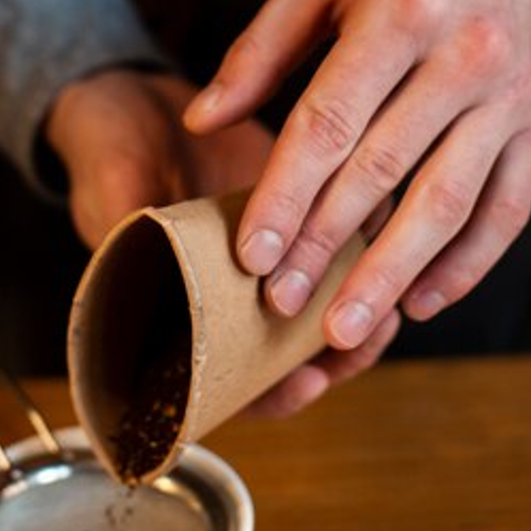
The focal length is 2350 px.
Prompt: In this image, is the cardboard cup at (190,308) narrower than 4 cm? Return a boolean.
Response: false

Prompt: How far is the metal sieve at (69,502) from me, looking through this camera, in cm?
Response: 74.9

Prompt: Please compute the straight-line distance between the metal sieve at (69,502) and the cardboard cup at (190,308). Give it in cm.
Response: 11.3

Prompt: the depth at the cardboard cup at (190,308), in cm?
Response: 66.8

